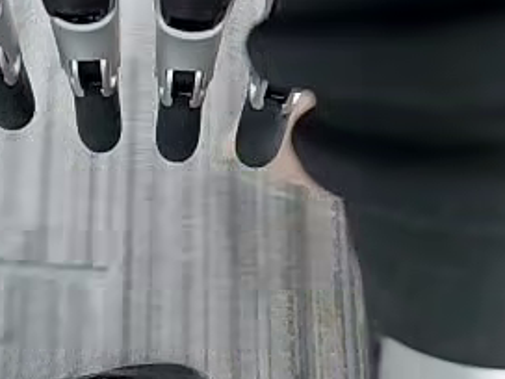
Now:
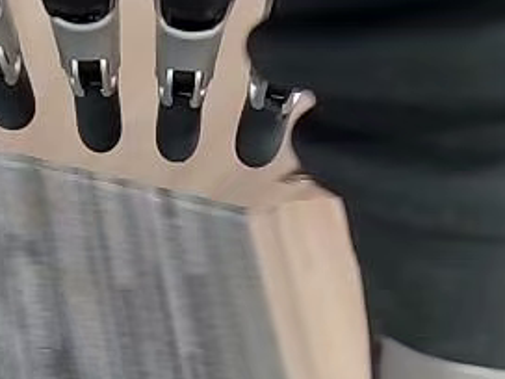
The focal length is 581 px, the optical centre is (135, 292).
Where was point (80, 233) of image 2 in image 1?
[333, 267]
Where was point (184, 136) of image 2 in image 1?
on the gripper
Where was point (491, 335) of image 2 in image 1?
on the gripper
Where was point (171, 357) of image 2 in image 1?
out of view
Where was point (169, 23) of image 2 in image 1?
on the gripper
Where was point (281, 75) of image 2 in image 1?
on the gripper
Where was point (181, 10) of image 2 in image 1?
on the gripper
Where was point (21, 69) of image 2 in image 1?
on the gripper
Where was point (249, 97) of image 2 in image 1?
on the gripper
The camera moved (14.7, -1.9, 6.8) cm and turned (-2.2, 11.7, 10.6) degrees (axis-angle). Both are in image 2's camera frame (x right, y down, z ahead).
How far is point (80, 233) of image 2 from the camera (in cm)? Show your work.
Match in image 1: (333, 267)
Lens distortion: small
With the camera's turn undone = (333, 267) rotated by (2.2, -11.7, -10.6) degrees = (199, 222)
Parallax in x = 199 − 80 = 119 px
Pixels from centre = 199 − 135 = 64 px
Depth = (focal length × move right − pixels from centre × move ahead) ÷ parallax = (581 × 14.7 − 64 × 6.8) ÷ 119 = (8540.7 − 435.2) ÷ 119 = 8105.5 ÷ 119 = 68.1 cm
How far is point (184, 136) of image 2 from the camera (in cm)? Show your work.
Match in image 1: it moves with the camera, so can't triangulate
Estimated depth ≈ 18.3 cm
